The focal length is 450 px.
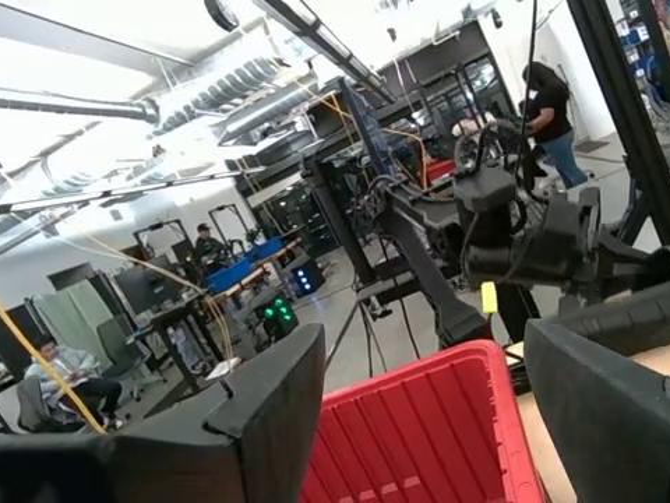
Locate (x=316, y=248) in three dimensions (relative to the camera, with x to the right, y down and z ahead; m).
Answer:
(-0.220, -0.043, 5.713)

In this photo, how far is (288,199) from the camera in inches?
221.11

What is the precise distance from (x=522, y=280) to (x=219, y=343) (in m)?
4.396

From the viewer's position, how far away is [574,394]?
3.06 inches

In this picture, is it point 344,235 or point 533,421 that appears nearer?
point 533,421

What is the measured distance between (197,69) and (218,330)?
2.471 metres

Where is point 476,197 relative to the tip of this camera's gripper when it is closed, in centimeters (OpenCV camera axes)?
(12.4, -7.5, 34.3)

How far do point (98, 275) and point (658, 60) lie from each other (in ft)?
19.841

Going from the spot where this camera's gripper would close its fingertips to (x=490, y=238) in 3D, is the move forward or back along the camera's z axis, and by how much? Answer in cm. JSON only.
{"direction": "forward", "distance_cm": 36.9}

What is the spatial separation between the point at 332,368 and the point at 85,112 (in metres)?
2.866

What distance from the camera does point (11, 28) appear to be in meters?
3.117

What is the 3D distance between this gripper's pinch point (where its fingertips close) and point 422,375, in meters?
0.429

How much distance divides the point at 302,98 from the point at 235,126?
842 mm

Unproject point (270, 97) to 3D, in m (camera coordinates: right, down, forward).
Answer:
(-0.717, -1.737, 5.193)

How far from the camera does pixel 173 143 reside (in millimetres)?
5267

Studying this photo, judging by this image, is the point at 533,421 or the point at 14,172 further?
the point at 14,172

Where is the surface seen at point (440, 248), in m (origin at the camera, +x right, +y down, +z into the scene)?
(0.131, -0.004, 0.552)

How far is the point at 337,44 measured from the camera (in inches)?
135.04

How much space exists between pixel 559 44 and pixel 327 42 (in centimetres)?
318.2

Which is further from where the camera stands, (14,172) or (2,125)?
(14,172)

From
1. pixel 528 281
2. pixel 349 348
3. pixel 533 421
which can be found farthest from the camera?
pixel 349 348

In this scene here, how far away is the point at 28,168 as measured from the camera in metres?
4.524

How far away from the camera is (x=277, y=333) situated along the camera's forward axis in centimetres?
506.5

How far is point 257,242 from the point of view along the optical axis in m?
5.548

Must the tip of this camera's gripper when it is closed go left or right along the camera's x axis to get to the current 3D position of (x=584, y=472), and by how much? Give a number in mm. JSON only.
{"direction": "right", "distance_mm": 24}

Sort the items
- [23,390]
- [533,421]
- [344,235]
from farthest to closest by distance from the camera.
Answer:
[23,390] > [344,235] > [533,421]

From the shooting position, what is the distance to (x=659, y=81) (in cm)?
359.8
